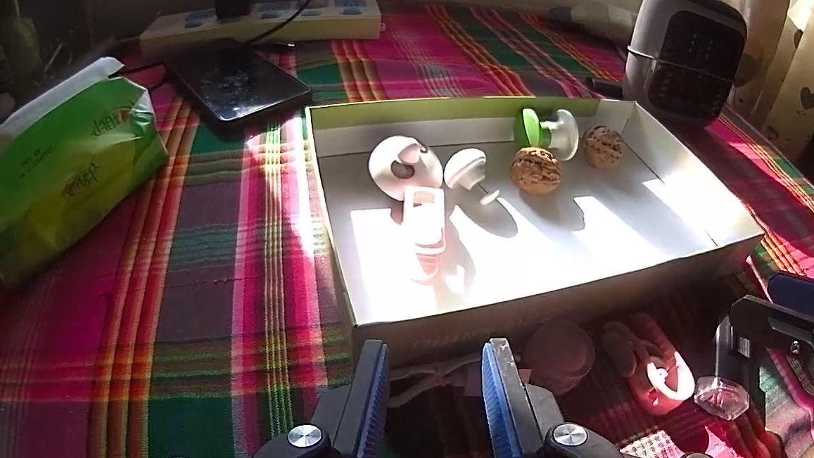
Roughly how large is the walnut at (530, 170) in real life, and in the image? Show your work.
Actual size ≈ 3.0 cm
Endpoints: (510, 170), (561, 170)
Size in pixels = 561 - 510 = 51 px
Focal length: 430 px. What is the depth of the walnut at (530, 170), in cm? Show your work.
Depth = focal length × actual size / size in pixels = 430 × 3.0 / 51 = 25.3 cm
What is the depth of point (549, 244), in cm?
22.4
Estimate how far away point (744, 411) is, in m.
0.164
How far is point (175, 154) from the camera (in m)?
0.240
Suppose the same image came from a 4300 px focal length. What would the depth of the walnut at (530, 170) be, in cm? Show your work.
Depth = focal length × actual size / size in pixels = 4300 × 3.0 / 51 = 252.9 cm
